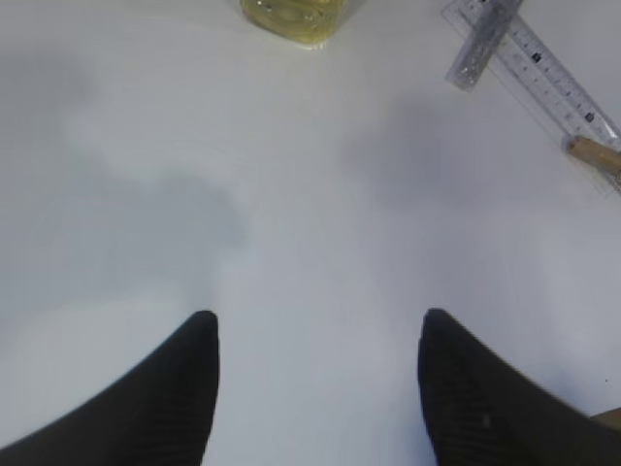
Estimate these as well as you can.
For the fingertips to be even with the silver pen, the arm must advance 231mm.
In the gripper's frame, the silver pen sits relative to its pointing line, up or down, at 65mm up.
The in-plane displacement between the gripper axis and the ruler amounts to 152mm right and 44mm up.
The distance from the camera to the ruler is 316mm.
